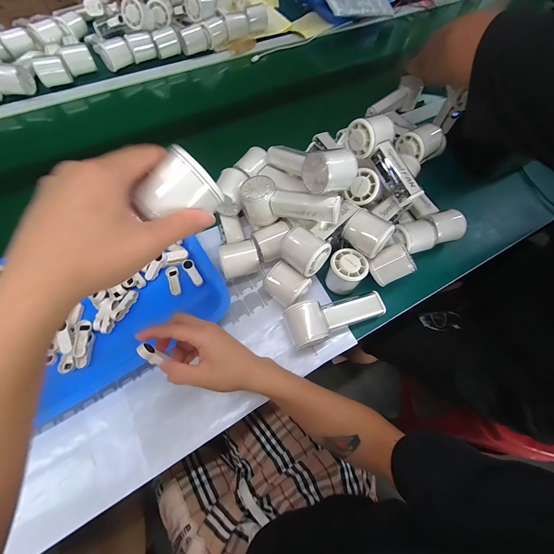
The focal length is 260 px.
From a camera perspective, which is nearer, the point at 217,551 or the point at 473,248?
the point at 217,551

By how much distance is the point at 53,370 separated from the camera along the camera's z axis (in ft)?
1.156

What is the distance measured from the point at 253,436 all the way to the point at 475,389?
469mm

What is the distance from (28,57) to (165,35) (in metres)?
0.321

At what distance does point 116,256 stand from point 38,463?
1.134ft

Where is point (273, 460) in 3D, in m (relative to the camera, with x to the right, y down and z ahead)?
(-0.006, 0.338, 0.478)

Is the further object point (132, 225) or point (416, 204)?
point (416, 204)

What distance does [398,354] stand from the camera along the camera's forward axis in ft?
2.086

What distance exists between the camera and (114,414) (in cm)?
34.5

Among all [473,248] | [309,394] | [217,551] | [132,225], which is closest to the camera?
[132,225]

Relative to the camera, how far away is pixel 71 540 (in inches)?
21.70

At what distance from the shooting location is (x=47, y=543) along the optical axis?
0.292 m

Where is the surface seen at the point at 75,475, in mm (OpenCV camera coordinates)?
(-246, 242, 317)

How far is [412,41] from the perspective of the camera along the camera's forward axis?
105.4 cm

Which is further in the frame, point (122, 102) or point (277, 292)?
point (122, 102)

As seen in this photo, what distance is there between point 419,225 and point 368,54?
3.011 ft

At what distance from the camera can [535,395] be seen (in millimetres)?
478

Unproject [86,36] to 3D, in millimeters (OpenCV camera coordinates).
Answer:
(-523, -659, 710)

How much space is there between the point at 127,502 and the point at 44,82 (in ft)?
3.483

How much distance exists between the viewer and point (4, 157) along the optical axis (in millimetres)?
723

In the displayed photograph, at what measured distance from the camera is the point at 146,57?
0.682m

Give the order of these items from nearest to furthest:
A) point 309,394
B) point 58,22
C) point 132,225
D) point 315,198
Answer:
point 132,225
point 309,394
point 315,198
point 58,22

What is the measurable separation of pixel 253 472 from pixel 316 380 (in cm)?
66.5
